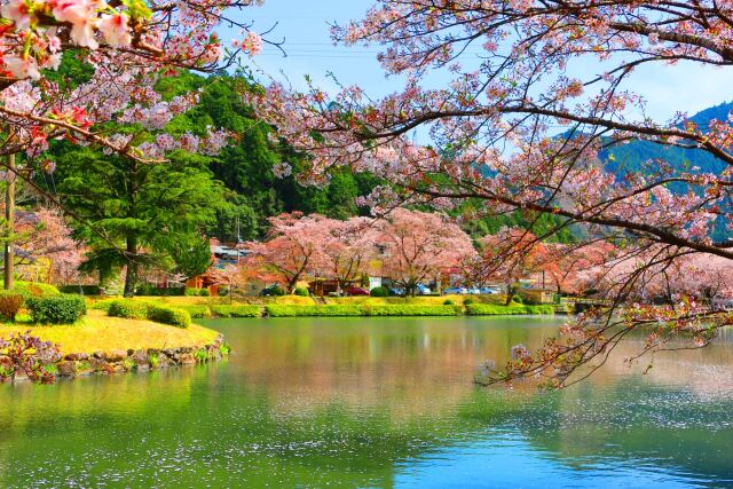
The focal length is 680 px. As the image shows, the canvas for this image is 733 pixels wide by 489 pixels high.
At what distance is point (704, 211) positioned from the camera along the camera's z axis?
5.85 metres

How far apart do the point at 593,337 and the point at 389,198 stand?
84.7 inches

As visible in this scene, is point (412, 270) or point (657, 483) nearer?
point (657, 483)

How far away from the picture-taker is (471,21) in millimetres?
5188

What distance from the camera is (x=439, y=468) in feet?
23.9

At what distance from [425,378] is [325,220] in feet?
111

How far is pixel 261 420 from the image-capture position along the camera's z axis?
9539 millimetres

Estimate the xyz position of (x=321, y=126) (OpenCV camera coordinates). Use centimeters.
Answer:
(-39, -102, 586)

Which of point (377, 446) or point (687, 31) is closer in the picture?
point (687, 31)

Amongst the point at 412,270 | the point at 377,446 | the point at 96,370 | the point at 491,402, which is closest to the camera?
the point at 377,446

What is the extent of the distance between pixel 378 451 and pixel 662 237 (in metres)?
4.27

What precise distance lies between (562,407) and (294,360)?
300 inches

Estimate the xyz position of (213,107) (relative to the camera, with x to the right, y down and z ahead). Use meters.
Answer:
(-13.87, -12.47, 61.31)

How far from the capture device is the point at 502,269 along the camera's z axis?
6.45 m

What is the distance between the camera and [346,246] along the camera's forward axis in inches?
1757

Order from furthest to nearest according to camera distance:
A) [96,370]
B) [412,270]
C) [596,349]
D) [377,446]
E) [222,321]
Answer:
[412,270]
[222,321]
[96,370]
[377,446]
[596,349]

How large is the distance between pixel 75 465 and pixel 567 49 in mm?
6342

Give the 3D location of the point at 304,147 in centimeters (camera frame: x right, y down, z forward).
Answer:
(-55, -86, 598)

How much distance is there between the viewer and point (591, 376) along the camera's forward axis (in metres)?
14.5

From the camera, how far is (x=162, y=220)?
1067 inches

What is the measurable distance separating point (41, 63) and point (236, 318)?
104 feet

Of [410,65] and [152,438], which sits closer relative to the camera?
[410,65]

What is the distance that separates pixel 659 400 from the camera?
11.7 metres
